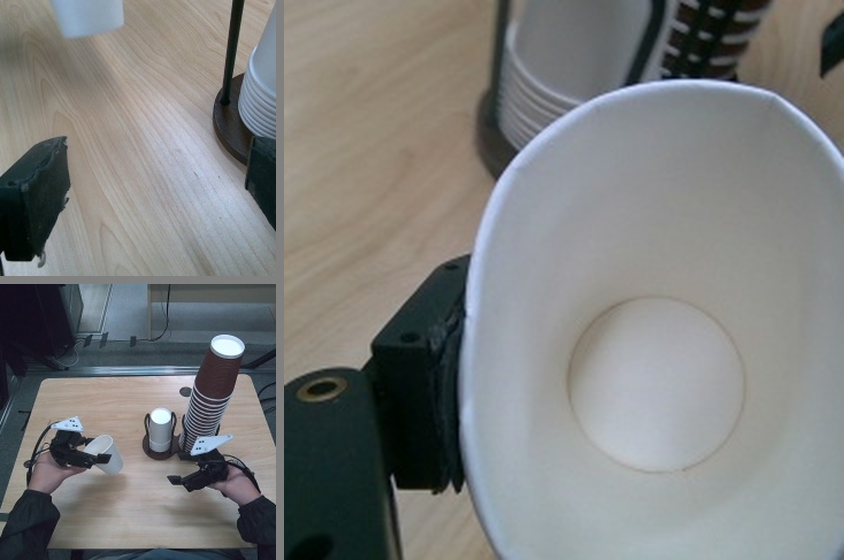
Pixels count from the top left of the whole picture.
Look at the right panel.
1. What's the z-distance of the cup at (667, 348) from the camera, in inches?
5.6 in
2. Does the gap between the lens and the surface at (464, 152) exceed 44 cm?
No
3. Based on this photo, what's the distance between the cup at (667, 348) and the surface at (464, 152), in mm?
177 mm
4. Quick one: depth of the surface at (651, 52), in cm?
18.6 cm
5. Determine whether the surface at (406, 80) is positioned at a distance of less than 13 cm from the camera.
No
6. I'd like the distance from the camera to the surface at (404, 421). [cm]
7.3 cm
